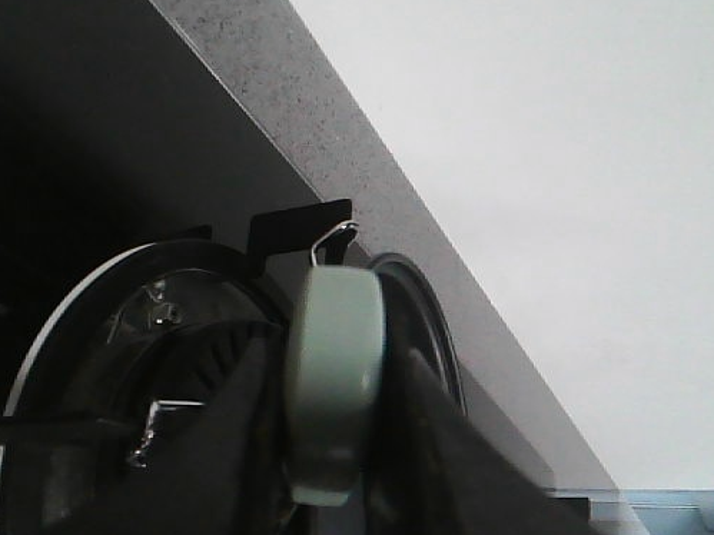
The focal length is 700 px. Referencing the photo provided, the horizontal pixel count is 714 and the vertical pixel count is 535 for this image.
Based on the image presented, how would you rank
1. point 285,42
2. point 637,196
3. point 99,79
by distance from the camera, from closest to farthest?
point 99,79 → point 285,42 → point 637,196

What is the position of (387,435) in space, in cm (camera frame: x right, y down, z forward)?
(0.4, 2.5, 10.7)

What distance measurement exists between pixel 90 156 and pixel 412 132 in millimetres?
281

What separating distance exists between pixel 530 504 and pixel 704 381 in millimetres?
792

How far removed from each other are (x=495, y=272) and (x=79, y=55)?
0.460 m

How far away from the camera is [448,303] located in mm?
577

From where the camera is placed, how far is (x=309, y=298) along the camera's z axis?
11.5cm

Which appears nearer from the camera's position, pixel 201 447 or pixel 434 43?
pixel 201 447

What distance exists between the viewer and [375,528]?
0.108 m

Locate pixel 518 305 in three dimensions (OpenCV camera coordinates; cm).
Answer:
(15.8, 3.7, 69.4)

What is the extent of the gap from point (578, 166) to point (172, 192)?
314 mm

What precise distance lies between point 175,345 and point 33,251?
5.7 cm

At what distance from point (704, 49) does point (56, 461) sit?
0.383 m

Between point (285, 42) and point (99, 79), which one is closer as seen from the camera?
point (99, 79)

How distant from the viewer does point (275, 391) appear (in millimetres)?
110

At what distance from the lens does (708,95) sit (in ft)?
1.392

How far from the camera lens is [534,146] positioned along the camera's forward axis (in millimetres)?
488

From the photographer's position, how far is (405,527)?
8.8 cm

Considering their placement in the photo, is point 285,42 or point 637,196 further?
point 637,196

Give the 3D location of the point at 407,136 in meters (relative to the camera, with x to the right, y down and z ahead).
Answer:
(0.036, -0.093, 0.498)

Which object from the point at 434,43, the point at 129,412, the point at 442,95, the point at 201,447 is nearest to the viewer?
the point at 201,447

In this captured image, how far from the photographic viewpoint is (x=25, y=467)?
20.3 cm

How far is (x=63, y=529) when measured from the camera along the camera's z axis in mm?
63
